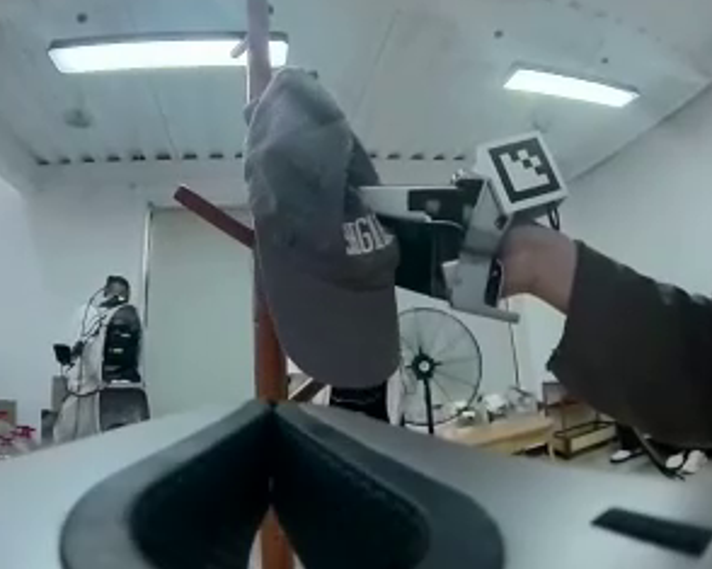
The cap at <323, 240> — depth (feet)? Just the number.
0.8
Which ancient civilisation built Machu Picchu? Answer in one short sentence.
Machu Picchu was built by the Inca.
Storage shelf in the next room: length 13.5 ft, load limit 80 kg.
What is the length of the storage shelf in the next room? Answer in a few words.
13.5 ft
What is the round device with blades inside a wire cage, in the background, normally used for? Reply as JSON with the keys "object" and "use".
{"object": "fan", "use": "moving air to cool a room"}
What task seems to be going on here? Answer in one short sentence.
Someone is using a hand-held gripper to hang a cap on a wooden stand or take it off.
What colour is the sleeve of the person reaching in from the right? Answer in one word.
Brown
